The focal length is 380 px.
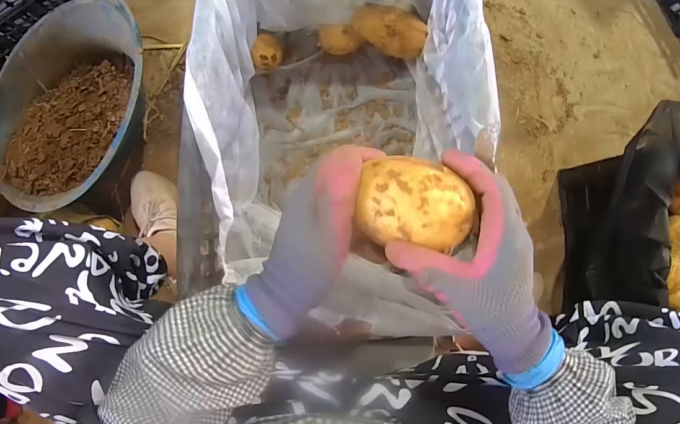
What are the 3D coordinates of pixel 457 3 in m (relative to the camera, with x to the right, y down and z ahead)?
(0.145, -0.265, 0.414)

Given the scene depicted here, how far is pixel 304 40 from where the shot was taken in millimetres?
677

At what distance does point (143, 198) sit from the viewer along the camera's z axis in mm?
605

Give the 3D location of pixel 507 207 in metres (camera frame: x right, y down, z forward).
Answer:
(0.113, -0.005, 0.243)

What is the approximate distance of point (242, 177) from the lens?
562 mm

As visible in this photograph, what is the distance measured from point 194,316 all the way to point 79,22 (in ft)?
2.393

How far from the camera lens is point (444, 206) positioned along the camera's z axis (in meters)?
0.244

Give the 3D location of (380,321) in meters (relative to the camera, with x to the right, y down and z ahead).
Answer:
(0.041, 0.113, 0.380)

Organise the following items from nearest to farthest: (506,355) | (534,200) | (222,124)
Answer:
(506,355) → (222,124) → (534,200)

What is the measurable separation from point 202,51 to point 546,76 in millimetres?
702

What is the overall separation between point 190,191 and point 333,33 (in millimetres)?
391

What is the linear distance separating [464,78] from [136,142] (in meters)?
0.601

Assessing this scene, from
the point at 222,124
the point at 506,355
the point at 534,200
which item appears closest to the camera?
the point at 506,355

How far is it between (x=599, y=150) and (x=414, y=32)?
1.611 feet

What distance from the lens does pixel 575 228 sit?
2.104 ft

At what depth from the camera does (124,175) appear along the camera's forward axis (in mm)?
667

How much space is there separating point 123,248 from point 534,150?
72.7 cm

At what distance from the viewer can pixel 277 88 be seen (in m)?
0.662

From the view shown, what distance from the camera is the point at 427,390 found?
1.155 ft

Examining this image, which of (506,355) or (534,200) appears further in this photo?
(534,200)

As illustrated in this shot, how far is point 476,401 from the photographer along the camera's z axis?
32.7 cm
